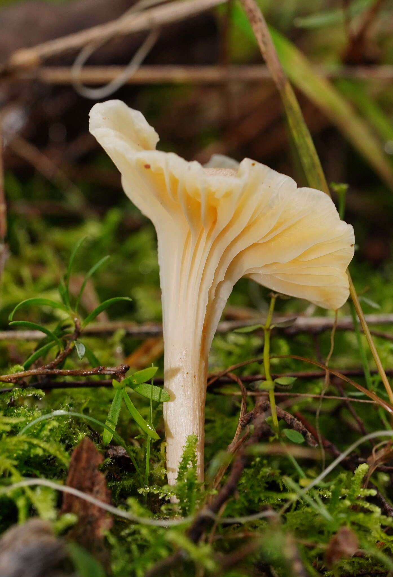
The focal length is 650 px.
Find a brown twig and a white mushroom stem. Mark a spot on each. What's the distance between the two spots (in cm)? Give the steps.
Brown twig: at (238, 433), depth ~ 9.0 cm
White mushroom stem: at (184, 403), depth ~ 9.4 cm
Gap across the image ~ 0.8 cm
Depth gap = 9.4 - 9.0 = 0.4 cm
Total distance = sqrt(gap across the image**2 + depth gap**2) = sqrt(0.8**2 + 0.4**2) = 0.9 cm
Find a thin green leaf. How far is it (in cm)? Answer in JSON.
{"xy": [40, 303], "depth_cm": 9.6}
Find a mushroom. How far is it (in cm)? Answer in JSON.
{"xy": [220, 250], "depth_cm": 9.6}
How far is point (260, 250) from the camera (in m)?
0.098
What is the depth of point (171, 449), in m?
0.092
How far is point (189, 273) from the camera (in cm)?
9.8
